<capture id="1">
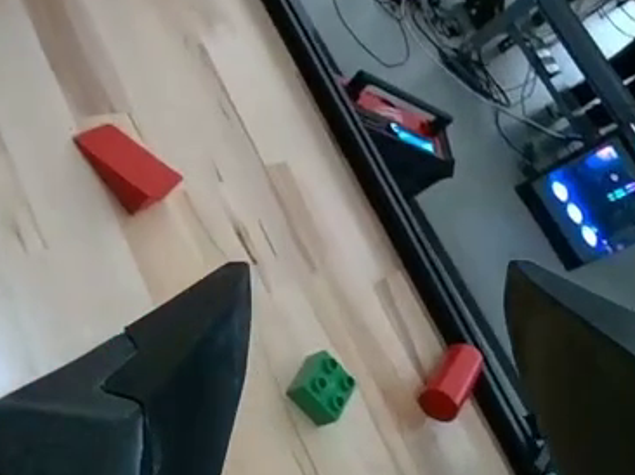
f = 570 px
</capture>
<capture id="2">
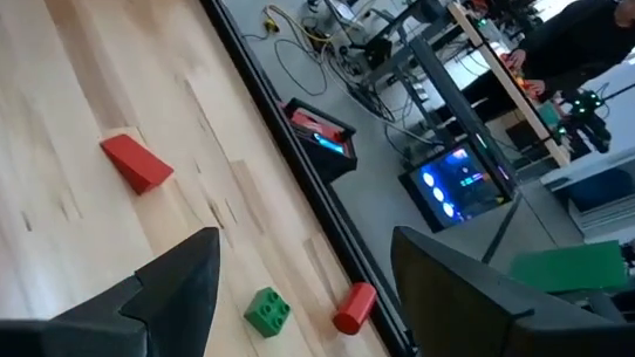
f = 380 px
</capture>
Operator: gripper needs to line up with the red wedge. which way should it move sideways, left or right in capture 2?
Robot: Left.
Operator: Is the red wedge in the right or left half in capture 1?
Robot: Left.
